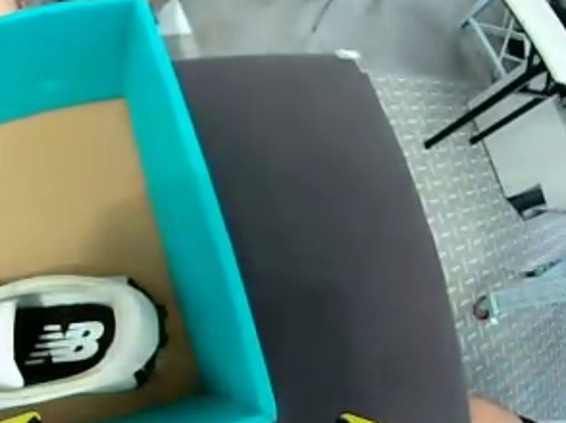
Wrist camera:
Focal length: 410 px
From this vantage point, how far off is the spot at pixel column 478, row 258? Give it in cm.
=> 168.0 cm
Depth to the cardboard floor at column 45, row 210, please. Give it in cm.
=> 30.4 cm
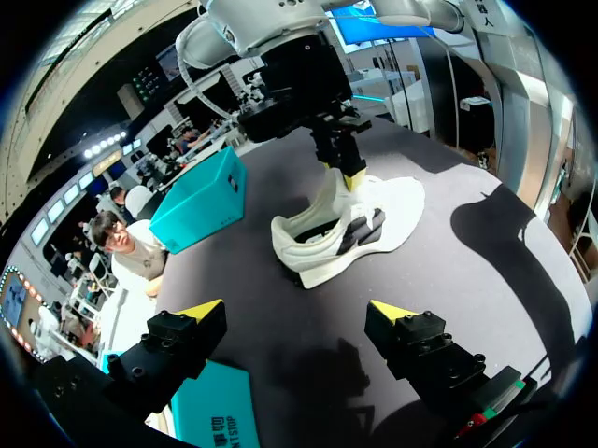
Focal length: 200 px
From this vantage point, how far off is the spot at pixel column 149, row 243? Give it in cm.
=> 101.5 cm
Depth to the shoe tongue at column 339, row 184, please. Give it in cm.
=> 25.5 cm
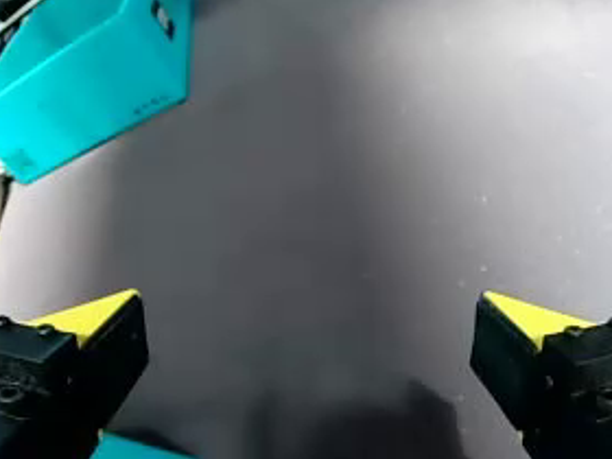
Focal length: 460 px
From this vantage point, how far off is the spot at pixel column 527, row 180? Give it in cm.
=> 30.3 cm
Depth to the spot at pixel column 42, row 29, please. Give it in cm.
=> 71.7 cm
